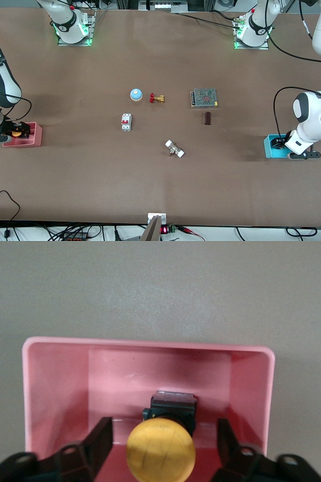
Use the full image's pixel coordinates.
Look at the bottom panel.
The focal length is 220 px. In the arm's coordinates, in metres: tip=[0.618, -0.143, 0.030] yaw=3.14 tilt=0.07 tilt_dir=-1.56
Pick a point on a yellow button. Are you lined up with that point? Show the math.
Yellow button: pixel (161, 451)
Going straight down, the gripper lands at: (167, 427)
Gap right in the picture ≈ 0.000 m
Gap up in the picture ≈ 0.007 m (as if seen from straight overhead; perspective puts the point's pixel below the landing spot)
Picture right, in the arm's axes = (cos(yaw), sin(yaw)) = (cos(3.14), sin(3.14)) = (-1.000, 0.002)
Picture up, in the arm's axes = (-sin(yaw), cos(yaw)) = (-0.002, -1.000)
Move = gap right × picture right + gap up × picture up = 0.000 × (-1.000, 0.002) + 0.007 × (-0.002, -1.000) = (0.000, -0.007) m
Goal = tip + move = (0.618, -0.143) + (0.000, -0.007) = (0.618, -0.150) m
Length of the move = √(0.000² + (-0.007)²) = 0.007 m
Lined up (within 0.02 m)? 0.007 < 0.02, so yes
